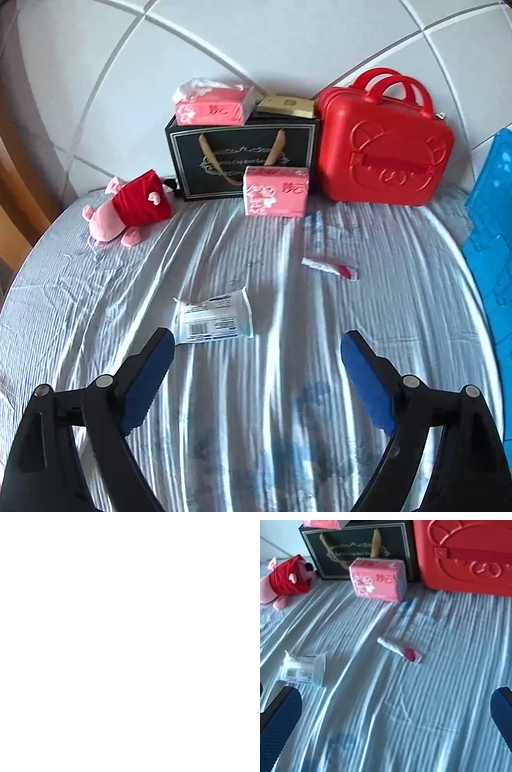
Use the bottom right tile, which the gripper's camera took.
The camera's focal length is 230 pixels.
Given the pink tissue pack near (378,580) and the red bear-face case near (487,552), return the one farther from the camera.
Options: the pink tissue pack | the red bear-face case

the pink tissue pack

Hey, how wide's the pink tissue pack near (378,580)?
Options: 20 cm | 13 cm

13 cm

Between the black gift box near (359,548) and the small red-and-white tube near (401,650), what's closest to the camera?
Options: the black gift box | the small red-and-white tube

the small red-and-white tube

